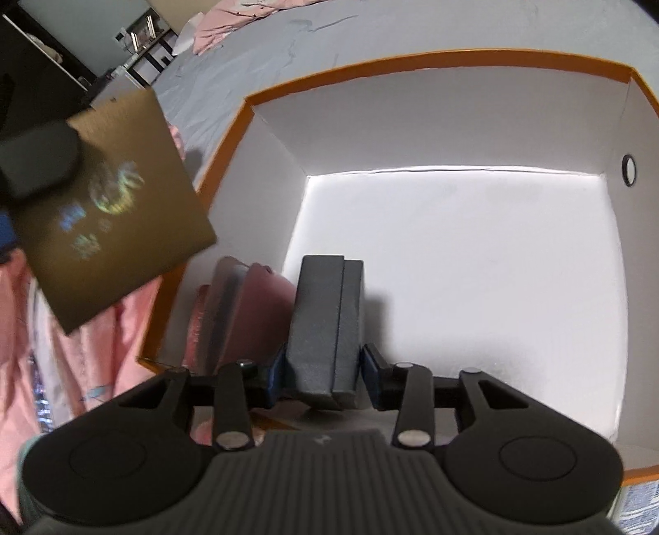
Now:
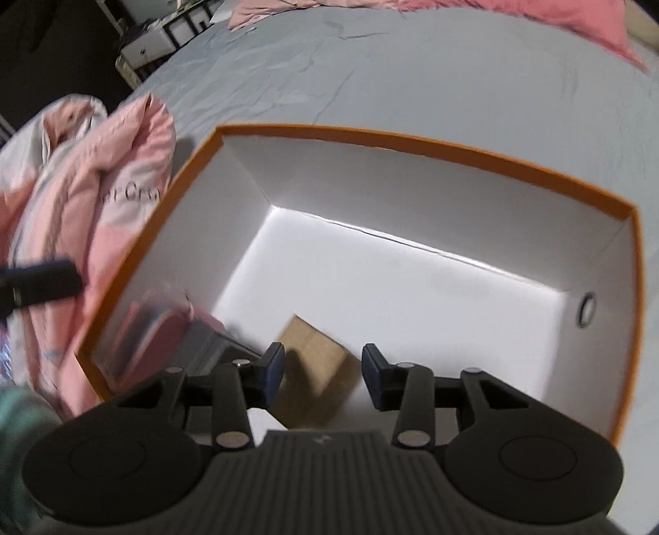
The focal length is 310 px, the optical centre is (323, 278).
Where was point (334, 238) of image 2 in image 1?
[382, 184]
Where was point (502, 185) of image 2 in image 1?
[529, 78]
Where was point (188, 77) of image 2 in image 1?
[170, 104]
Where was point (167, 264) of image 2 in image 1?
[224, 240]
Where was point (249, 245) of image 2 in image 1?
[296, 216]
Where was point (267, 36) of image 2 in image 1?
[237, 48]
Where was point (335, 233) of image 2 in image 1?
[382, 180]
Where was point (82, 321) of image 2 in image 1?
[125, 350]
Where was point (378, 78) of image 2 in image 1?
[364, 51]
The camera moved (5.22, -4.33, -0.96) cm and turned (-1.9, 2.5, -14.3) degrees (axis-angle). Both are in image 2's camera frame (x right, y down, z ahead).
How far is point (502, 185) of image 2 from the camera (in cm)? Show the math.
In image 1: (529, 78)
Lens distortion: too large to triangulate
Depth by eye ≈ 14.0 cm
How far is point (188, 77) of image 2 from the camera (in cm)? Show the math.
In image 1: (170, 104)
Lens distortion: too large to triangulate
Depth by eye ≈ 64.3 cm
